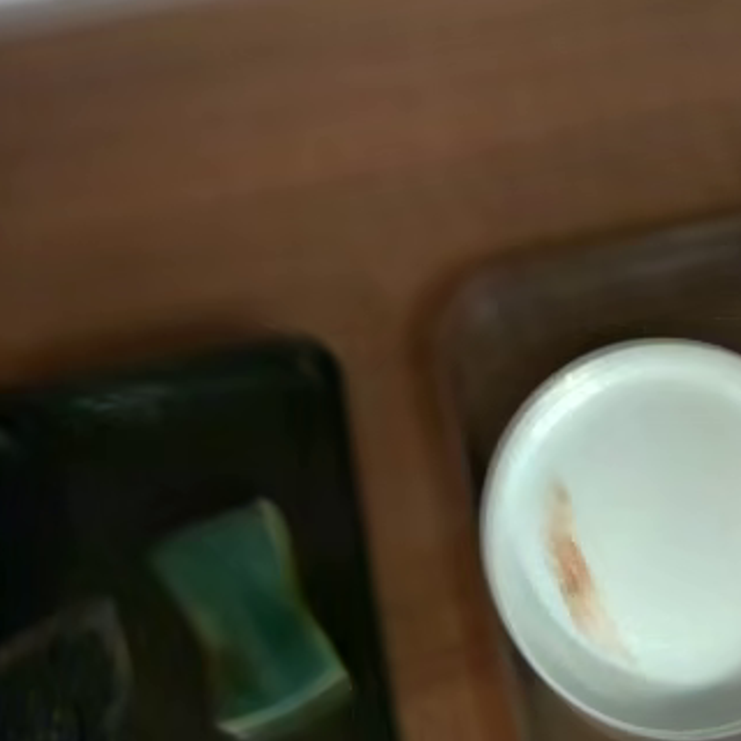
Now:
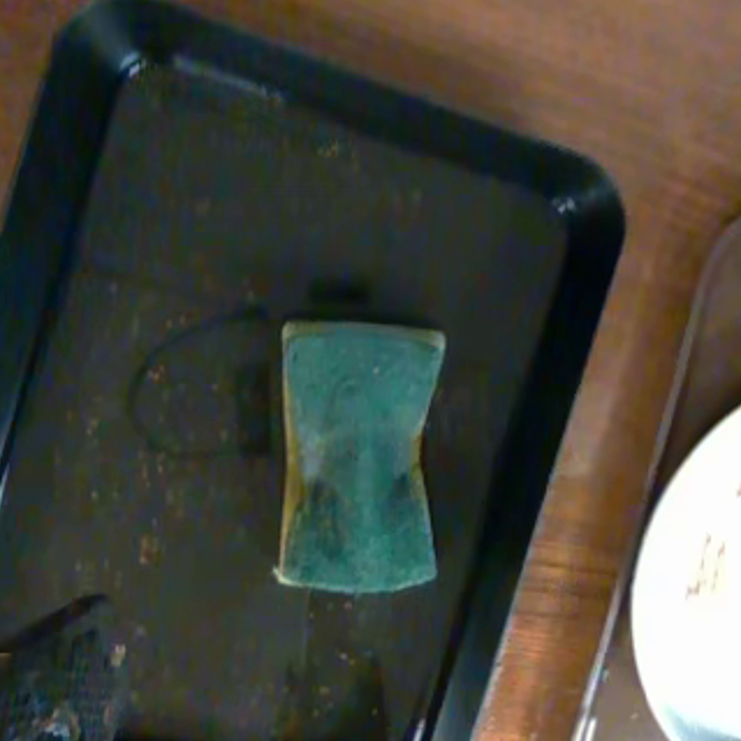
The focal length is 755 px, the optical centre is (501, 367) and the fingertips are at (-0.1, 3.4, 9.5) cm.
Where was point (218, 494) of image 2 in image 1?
[154, 689]
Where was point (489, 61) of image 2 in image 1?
[231, 307]
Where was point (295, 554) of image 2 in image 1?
[222, 705]
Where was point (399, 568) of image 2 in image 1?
[304, 680]
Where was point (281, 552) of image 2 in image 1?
[212, 708]
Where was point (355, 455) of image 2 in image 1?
[232, 613]
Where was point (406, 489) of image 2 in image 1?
[290, 618]
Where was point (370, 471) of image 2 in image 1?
[247, 619]
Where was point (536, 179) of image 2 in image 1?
[279, 363]
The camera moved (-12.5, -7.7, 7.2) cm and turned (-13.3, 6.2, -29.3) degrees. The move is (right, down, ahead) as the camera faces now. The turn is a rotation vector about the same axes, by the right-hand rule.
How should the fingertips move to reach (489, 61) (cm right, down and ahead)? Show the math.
Same point in image 1: (231, 307)
Lens distortion: small
With the camera's turn undone = (231, 307) rotated by (13.3, -6.2, 29.3) degrees = (235, -40)
Parallax in x = 235 - 489 = -254 px
Pixels from centre = 235 - 501 = -266 px
Depth = (focal length * move right - pixels from centre * move ahead) / parallax = (755 * (-12.5) - (-266) * 7.2) / (-254) = (-9437.5 - (-1915.2)) / (-254) = -7522.3 / (-254) = 29.6 cm
Right of the camera = (x - centre x) * depth / focal length = (489 - 501) * 29.6 / 755 = -0.5 cm
Down from the camera = (y - centre y) * depth / focal length = (61 - 367) * 29.6 / 755 = -12.0 cm
Offset = (right, down, depth) - fingertips = (-0.5, -12.0, 29.6) - (-0.1, 3.4, 9.5) = (-0.4, -15.4, 20.1) cm
Between the fingers? no
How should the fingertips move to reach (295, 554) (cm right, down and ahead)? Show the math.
Same point in image 1: (222, 705)
Lens distortion: small
With the camera's turn undone = (222, 705) rotated by (13.3, -6.2, 29.3) degrees = (56, 335)
Parallax in x = 56 - 295 = -239 px
Pixels from centre = 56 - 501 = -445 px
Depth = (focal length * move right - pixels from centre * move ahead) / parallax = (755 * (-12.5) - (-445) * 7.2) / (-239) = (-9437.5 - (-3204)) / (-239) = -6233.5 / (-239) = 26.1 cm
Right of the camera = (x - centre x) * depth / focal length = (295 - 501) * 26.1 / 755 = -7.1 cm
Down from the camera = (y - centre y) * depth / focal length = (554 - 367) * 26.1 / 755 = 6.5 cm
Offset = (right, down, depth) - fingertips = (-7.1, 6.5, 26.1) - (-0.1, 3.4, 9.5) = (-7.0, 3.1, 16.6) cm
Between the fingers? no
